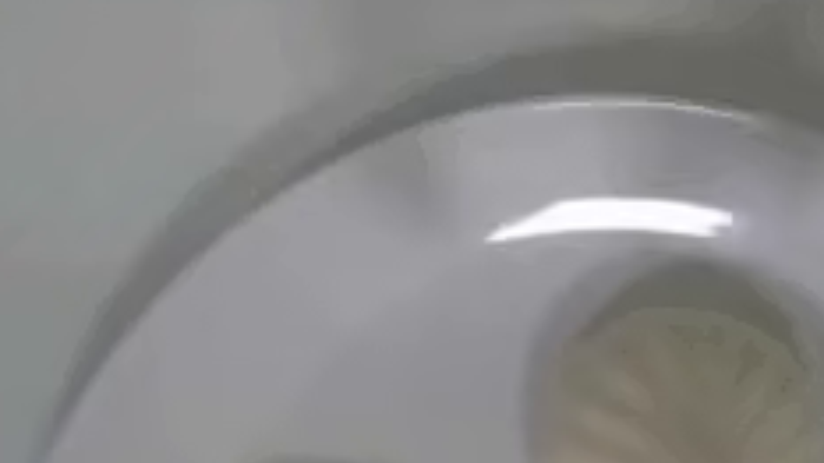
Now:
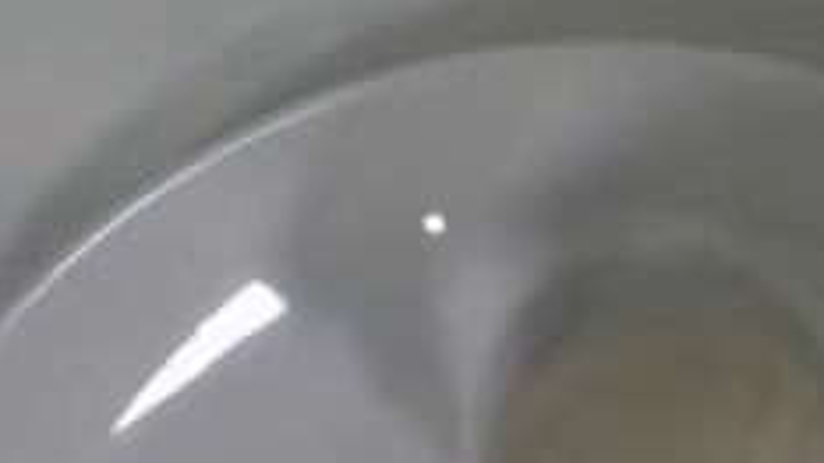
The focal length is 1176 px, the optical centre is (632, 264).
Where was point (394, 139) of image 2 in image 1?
[472, 159]
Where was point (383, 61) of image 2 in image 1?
[458, 99]
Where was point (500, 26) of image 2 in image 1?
[550, 76]
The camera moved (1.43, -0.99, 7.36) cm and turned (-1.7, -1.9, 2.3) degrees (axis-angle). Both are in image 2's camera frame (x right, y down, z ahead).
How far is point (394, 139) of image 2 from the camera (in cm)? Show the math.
Match in image 1: (472, 159)
Lens distortion: small
With the camera's turn undone = (472, 159) rotated by (1.7, 1.9, -2.3) degrees = (506, 130)
Disparity in x = 506 − 394 = 112 px
Pixels from centre = 506 − 632 = -126 px
Depth = (focal length × move right − pixels from centre × move ahead) ÷ disparity = (1176 × 1.43 − (-126) × 7.36) ÷ 112 = (1681.68 − (-927.36)) ÷ 112 = 2609.04 ÷ 112 = 23.3 cm
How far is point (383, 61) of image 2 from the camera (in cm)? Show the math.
Match in image 1: (458, 99)
Lens distortion: small
With the camera's turn undone = (458, 99) rotated by (1.7, 1.9, -2.3) degrees = (490, 70)
Disparity in x = 490 − 383 = 107 px
Pixels from centre = 490 − 632 = -142 px
Depth = (focal length × move right − pixels from centre × move ahead) ÷ disparity = (1176 × 1.43 − (-142) × 7.36) ÷ 107 = (1681.68 − (-1045.12)) ÷ 107 = 2726.8 ÷ 107 = 25.5 cm
